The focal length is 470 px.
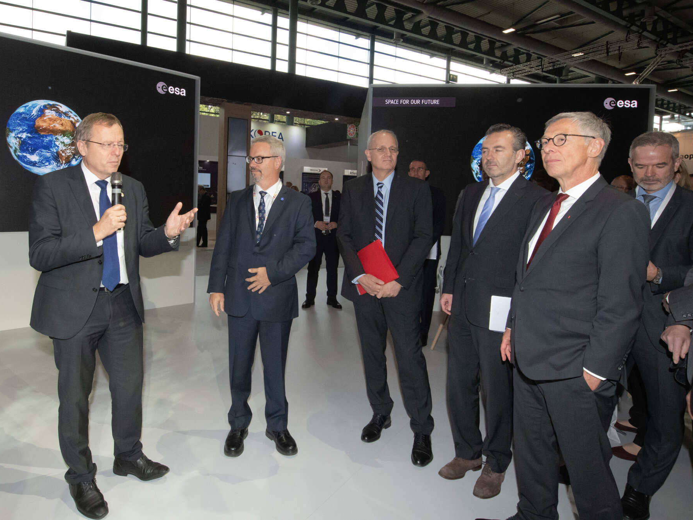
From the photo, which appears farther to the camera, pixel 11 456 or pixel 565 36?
pixel 565 36

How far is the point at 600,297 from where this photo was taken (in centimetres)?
161

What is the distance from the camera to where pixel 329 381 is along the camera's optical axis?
3875mm

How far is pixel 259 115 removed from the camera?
811 inches

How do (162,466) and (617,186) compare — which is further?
(617,186)

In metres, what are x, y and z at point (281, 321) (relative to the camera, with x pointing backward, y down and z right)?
(-2.68, 0.35, -0.37)

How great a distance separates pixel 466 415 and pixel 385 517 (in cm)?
65

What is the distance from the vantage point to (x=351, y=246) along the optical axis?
285 centimetres

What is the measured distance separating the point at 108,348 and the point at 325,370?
2.18 m

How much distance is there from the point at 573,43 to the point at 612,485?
18094 millimetres

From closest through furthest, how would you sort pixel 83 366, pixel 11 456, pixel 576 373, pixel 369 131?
1. pixel 576 373
2. pixel 83 366
3. pixel 11 456
4. pixel 369 131

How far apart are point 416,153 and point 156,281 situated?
3621 millimetres

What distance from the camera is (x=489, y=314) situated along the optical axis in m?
2.22

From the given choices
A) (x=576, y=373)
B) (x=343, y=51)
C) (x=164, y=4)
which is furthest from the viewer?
(x=343, y=51)

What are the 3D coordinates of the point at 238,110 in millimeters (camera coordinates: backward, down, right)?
(-11743, -3760, -2705)

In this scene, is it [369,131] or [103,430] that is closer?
[103,430]

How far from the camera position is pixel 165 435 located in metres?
2.87

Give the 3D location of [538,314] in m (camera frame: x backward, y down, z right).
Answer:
(-1.74, 0.20, 0.71)

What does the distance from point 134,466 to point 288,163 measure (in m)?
12.2

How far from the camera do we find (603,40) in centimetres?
1543

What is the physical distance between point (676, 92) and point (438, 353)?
2196cm

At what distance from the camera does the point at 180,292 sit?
619 cm

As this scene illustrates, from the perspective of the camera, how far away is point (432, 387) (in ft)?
12.5
